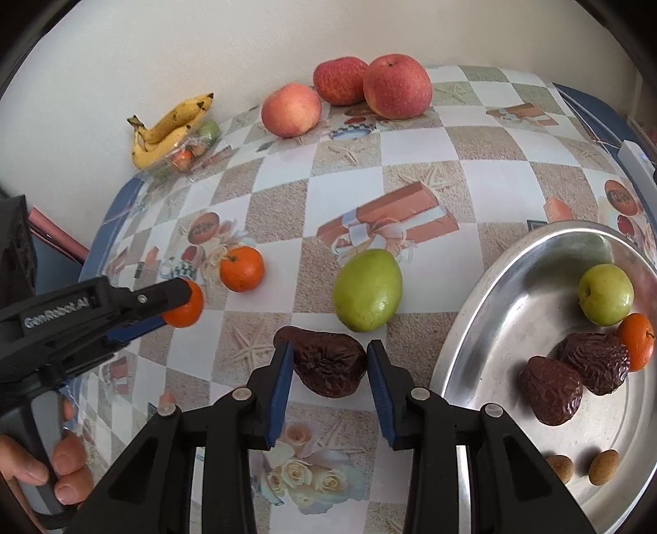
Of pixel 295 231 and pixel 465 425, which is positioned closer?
pixel 465 425

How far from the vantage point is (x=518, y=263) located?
106mm

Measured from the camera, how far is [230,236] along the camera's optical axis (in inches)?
8.97

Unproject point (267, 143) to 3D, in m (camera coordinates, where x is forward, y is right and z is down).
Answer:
(0.279, -0.075, -0.176)

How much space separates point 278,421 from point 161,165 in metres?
0.428

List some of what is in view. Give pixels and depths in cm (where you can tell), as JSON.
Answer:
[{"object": "dark wrinkled date", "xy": [329, 364], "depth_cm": 10.7}, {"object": "white power strip", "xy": [637, 158]}, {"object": "steel tray", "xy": [485, 325], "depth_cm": 11.2}, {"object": "green pear-shaped fruit", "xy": [366, 290], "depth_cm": 12.6}]

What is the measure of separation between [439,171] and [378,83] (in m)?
0.112

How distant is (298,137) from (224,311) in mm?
211

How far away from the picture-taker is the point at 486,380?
0.370ft

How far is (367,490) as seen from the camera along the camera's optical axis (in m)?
0.109

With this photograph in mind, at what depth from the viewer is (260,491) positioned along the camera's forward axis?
126mm

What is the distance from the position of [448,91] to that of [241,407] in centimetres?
36.0

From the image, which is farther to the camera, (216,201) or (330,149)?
(216,201)

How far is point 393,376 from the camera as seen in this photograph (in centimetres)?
8.8

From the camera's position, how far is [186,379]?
0.182m

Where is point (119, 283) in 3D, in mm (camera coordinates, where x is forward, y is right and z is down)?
(291, -319, 1)

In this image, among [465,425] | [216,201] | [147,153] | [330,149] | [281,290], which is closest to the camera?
[465,425]

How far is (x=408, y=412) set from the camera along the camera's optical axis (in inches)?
2.82
